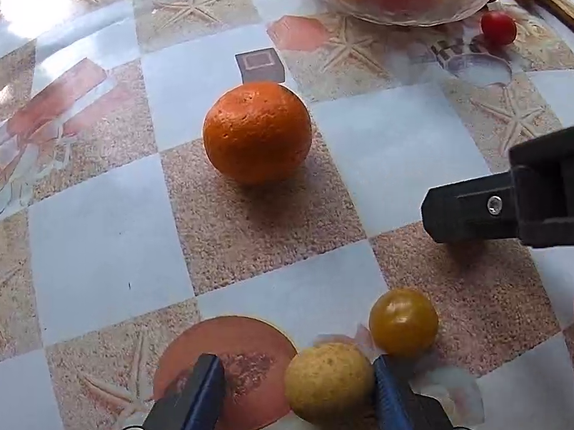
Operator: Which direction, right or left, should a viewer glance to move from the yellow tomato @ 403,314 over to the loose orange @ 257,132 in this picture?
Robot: left
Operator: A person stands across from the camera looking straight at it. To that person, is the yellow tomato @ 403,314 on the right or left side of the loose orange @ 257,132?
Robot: left
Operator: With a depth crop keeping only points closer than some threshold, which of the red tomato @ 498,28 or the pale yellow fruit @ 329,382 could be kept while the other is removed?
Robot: the pale yellow fruit
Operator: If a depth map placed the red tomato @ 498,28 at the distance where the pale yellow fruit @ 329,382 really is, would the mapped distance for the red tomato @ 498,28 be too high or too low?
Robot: too low
